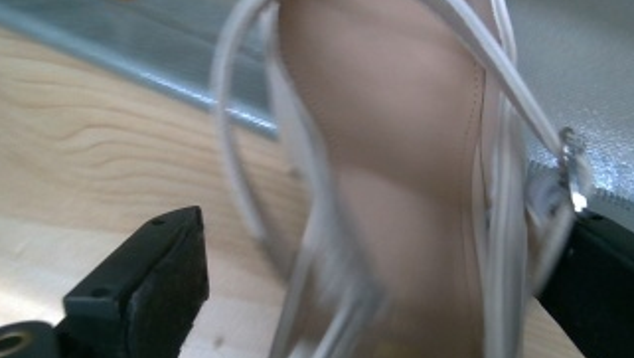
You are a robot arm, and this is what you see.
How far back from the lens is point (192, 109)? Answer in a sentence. Relative to the camera, point (192, 109) sits at a depth of 6.5 inches.
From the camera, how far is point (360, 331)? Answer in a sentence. The estimated depth of point (360, 331) from the camera is 5.3 inches.
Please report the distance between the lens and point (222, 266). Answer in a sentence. The camera is separated from point (222, 266) by 6.1 inches.
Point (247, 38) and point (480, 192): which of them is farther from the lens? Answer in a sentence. Between point (247, 38) and point (480, 192), the object deeper in the scene is point (247, 38).
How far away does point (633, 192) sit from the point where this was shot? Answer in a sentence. Point (633, 192) has a depth from the camera of 5.6 inches.
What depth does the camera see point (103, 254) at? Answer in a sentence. Point (103, 254) is at a depth of 6.3 inches.
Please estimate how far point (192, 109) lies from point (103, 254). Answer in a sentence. A string stretched from point (192, 109) to point (103, 254) would measure 2.5 inches.
